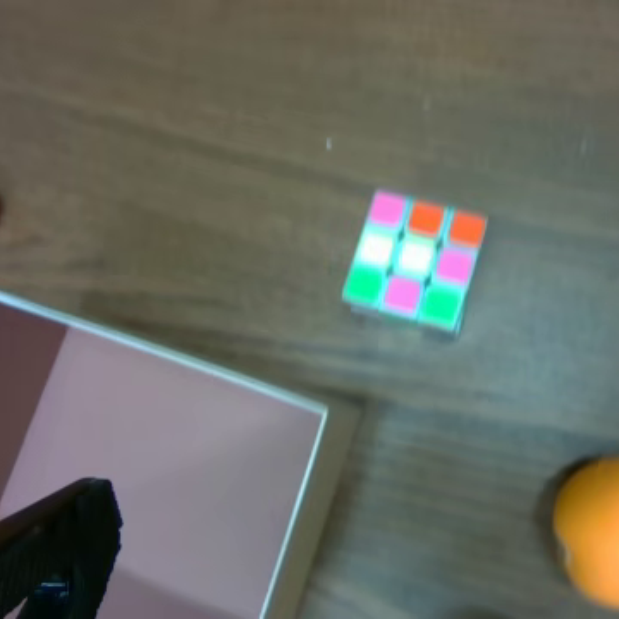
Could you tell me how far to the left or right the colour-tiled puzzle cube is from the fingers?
1.8 cm right
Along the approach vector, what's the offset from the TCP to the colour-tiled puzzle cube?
roughly 17.4 cm
